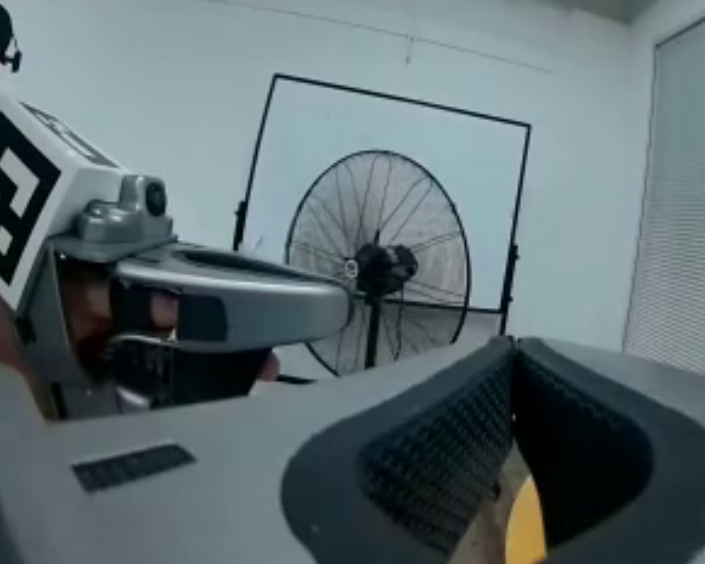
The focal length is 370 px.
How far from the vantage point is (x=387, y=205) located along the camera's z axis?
1357mm

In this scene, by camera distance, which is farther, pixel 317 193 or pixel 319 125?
pixel 319 125

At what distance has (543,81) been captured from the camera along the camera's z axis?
1.74 m

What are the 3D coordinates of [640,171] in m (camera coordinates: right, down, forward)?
(1.569, -0.534, 1.555)

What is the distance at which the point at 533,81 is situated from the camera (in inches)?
69.06

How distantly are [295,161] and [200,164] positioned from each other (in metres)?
0.70

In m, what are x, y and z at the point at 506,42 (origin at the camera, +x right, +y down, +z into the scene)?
(0.836, -1.402, 1.731)

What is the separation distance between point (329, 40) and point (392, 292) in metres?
1.50

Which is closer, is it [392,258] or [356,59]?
[392,258]

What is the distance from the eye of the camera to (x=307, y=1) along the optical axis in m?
1.87

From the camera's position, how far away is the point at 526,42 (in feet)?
5.61

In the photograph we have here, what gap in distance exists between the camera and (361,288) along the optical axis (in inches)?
55.99

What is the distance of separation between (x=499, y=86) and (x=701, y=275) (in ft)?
4.97

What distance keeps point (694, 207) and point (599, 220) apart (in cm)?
68.2

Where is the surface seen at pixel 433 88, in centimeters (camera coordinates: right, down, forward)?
(40.3, -107.0, 186.0)

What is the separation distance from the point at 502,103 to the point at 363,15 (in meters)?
0.99

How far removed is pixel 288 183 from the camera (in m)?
1.79

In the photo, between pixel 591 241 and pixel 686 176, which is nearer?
pixel 686 176

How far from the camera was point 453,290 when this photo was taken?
1419 millimetres

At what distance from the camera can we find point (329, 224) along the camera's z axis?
1352 mm

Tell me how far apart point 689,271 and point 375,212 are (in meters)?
1.44
